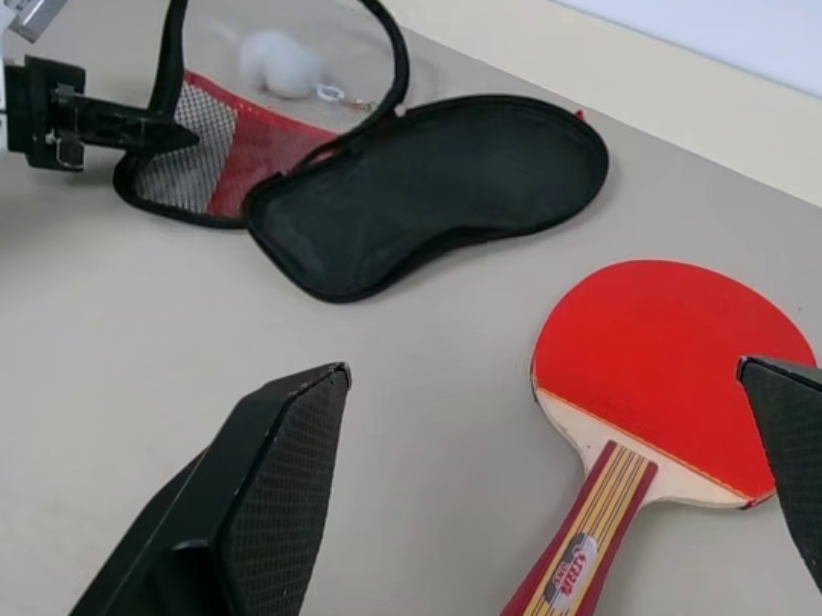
true distance the table tennis paddle at pixel <641, 349> to the white puff at pixel <279, 64>: 355 mm
closest between the table tennis paddle at pixel <641, 349> and the white puff at pixel <279, 64>: the table tennis paddle
required jaw opening for the white puff at pixel <279, 64>: 64 mm
depth reading for the black paddle-shaped fabric case at pixel <442, 178>: 417 mm
